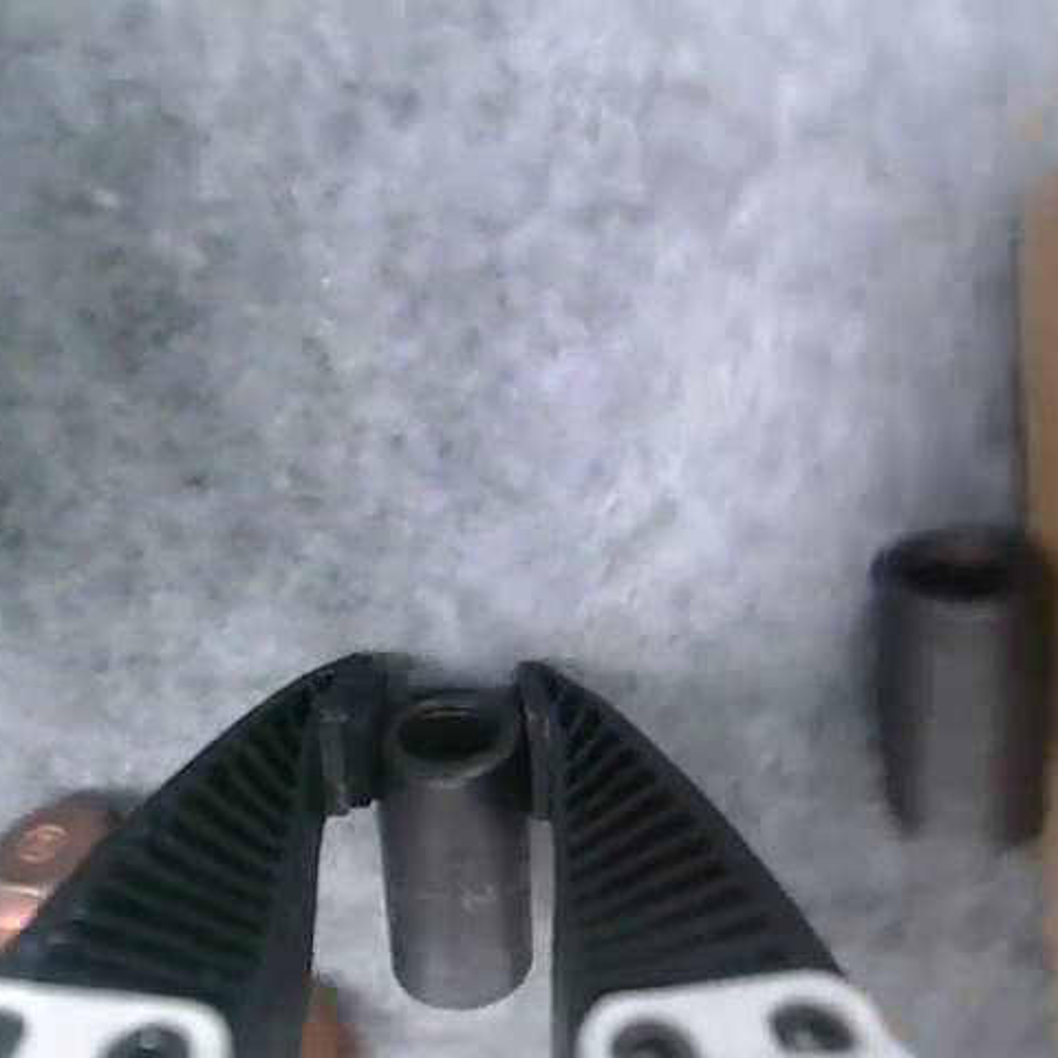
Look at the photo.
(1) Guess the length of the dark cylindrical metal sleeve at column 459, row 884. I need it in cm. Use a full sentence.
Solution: The longest side of the dark cylindrical metal sleeve at column 459, row 884 is approximately 3.8 centimetres.
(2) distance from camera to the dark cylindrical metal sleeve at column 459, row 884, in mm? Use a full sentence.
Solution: Relative to the camera, the dark cylindrical metal sleeve at column 459, row 884 sits at a depth of 110 millimetres.
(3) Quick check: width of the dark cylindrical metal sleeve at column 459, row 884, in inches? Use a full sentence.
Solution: Measured across, the dark cylindrical metal sleeve at column 459, row 884 comes to 0.7 inches.
